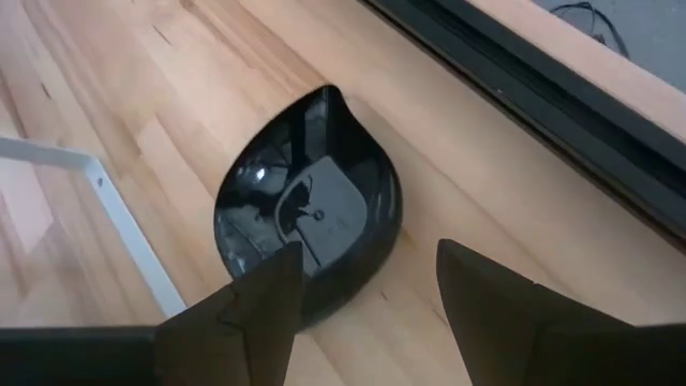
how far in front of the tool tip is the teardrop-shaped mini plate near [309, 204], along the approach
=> 1.6 inches from the fingertips.
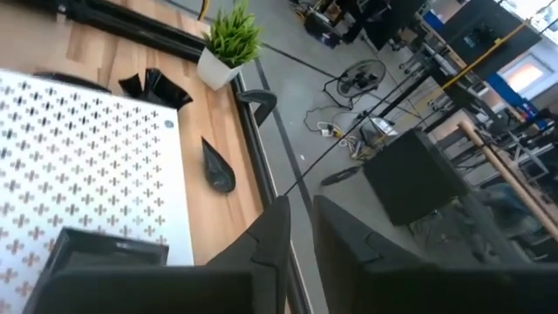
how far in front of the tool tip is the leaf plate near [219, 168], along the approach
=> 12.5 inches from the fingertips.
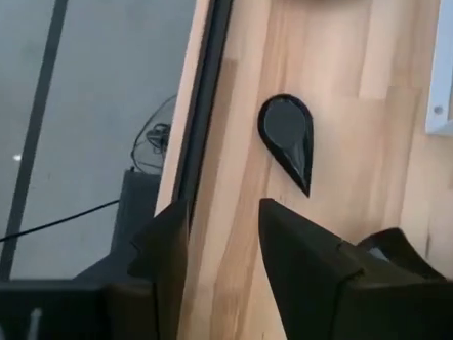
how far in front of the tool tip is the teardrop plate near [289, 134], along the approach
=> 7.6 inches from the fingertips.
